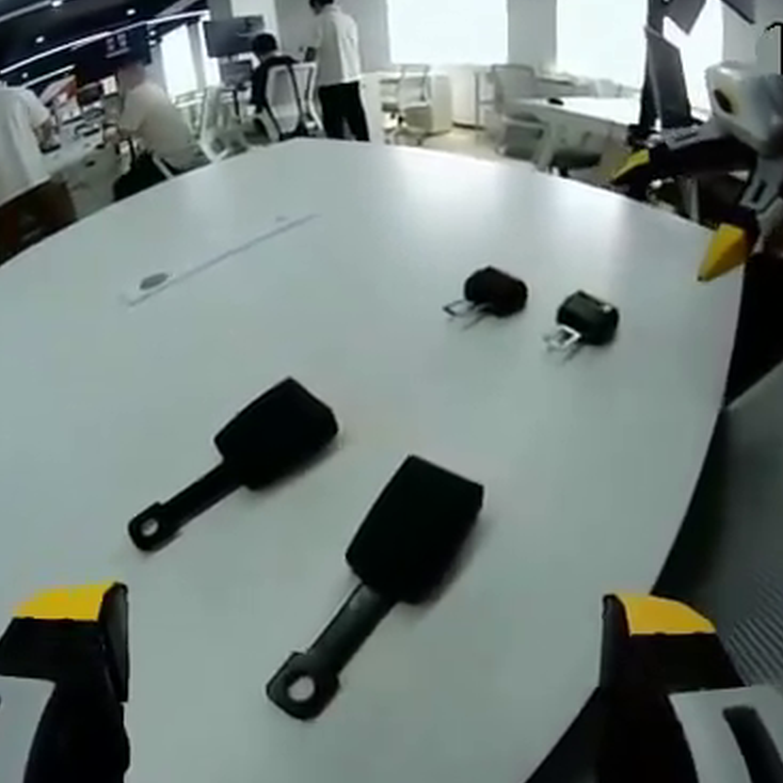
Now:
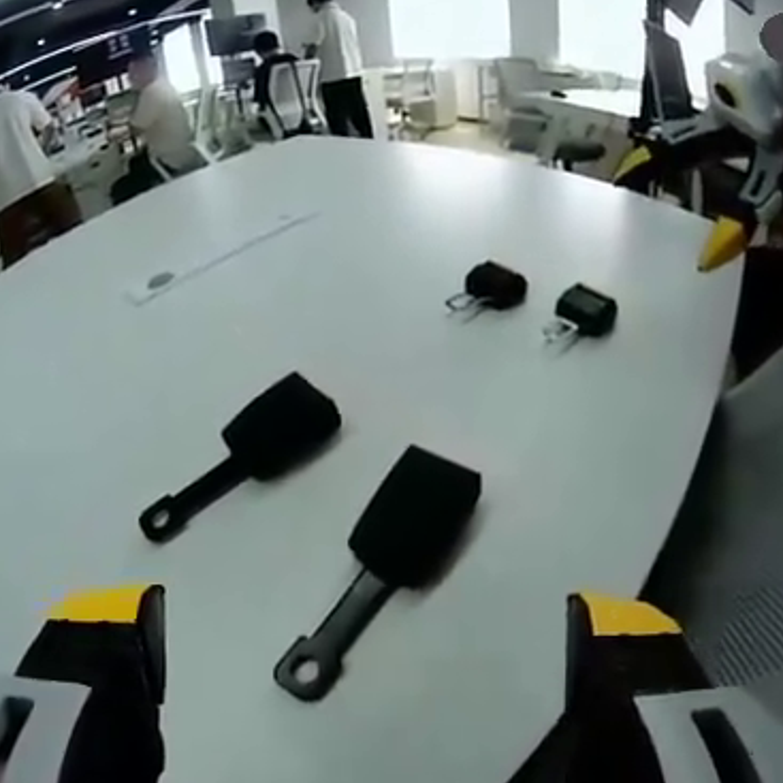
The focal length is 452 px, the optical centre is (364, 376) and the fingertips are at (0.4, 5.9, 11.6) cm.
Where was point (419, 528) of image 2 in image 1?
[418, 541]
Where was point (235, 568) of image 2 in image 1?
[227, 579]
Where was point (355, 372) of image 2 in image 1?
[351, 377]
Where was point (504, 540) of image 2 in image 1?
[506, 554]
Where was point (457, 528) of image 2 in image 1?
[458, 541]
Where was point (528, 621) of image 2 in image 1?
[530, 636]
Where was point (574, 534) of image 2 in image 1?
[576, 547]
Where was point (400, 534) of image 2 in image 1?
[398, 547]
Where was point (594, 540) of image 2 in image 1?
[596, 553]
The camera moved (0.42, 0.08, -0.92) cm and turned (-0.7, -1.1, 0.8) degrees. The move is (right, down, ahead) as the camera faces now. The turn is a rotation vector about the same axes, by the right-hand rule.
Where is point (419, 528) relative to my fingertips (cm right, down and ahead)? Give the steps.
Same point in image 1: (418, 541)
Lens distortion: too large to triangulate
Depth by eye ≈ 22.5 cm
Right of the camera ≈ 2.8 cm
Down from the camera ≈ 7.9 cm
Offset = (right, down, depth) - fingertips = (2.8, 7.9, 22.5) - (0.4, 5.9, 11.6) = (2.4, 2.0, 10.9) cm
If I closed now, would that point be between the fingertips? no
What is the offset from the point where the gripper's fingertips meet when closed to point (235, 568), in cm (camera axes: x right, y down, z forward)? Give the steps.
Same point in image 1: (227, 579)
Lens distortion: too large to triangulate
Depth by eye ≈ 24.4 cm
Right of the camera ≈ -7.7 cm
Down from the camera ≈ 11.4 cm
Offset = (right, down, depth) - fingertips = (-7.7, 11.4, 24.4) - (0.4, 5.9, 11.6) = (-8.1, 5.5, 12.8) cm
If I closed now, would that point be between the fingertips? no
